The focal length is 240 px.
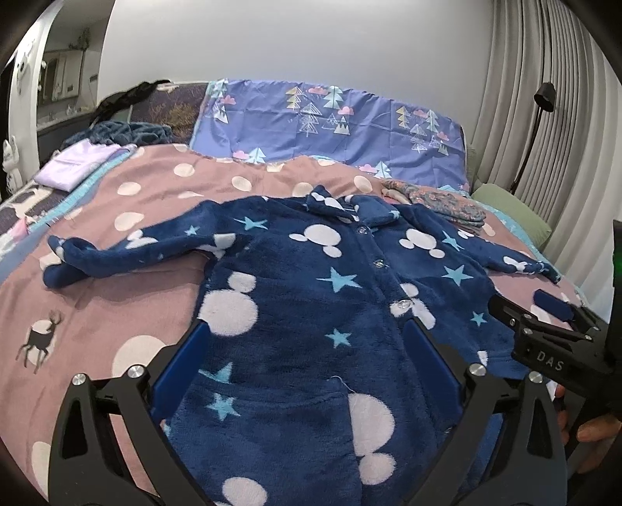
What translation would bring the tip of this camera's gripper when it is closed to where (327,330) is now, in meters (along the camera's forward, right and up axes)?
(0.101, 0.020, -0.044)

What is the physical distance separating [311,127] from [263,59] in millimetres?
539

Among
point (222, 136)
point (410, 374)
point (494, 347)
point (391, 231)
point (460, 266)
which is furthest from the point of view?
point (222, 136)

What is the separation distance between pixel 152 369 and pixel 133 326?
0.19 meters

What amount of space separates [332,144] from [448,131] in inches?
29.70

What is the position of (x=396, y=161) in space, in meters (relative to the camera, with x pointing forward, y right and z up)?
(1.115, 0.457, 0.467)

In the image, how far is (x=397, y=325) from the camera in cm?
24.3

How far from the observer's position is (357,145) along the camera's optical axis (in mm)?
1092

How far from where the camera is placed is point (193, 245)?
270 millimetres

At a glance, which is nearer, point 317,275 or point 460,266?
point 317,275

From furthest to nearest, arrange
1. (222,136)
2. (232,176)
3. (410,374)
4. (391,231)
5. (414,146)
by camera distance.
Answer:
(414,146), (222,136), (232,176), (391,231), (410,374)

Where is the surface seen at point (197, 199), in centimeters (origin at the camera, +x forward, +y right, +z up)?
(52.5, -26.8, 12.8)

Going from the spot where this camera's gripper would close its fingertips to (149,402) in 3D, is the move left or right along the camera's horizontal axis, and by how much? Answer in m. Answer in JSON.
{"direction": "left", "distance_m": 0.050}

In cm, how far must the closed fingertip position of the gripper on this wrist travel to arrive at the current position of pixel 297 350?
9.6

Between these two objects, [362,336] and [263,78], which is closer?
[362,336]

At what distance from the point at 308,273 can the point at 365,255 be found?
0.10 metres

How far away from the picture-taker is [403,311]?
0.846 ft

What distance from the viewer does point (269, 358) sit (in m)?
0.20

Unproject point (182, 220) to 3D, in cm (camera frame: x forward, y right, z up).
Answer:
(35.4, -20.7, 5.1)

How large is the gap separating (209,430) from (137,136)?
3.930 ft

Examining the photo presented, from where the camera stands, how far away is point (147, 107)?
36.18 inches

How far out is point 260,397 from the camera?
0.535 feet

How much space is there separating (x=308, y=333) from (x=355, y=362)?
2.13 inches

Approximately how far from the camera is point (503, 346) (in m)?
0.22

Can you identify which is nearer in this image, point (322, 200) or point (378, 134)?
point (322, 200)

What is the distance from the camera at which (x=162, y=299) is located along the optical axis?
23.8 centimetres

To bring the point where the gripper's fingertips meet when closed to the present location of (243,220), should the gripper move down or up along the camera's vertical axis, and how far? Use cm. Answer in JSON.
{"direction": "up", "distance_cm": 8.5}
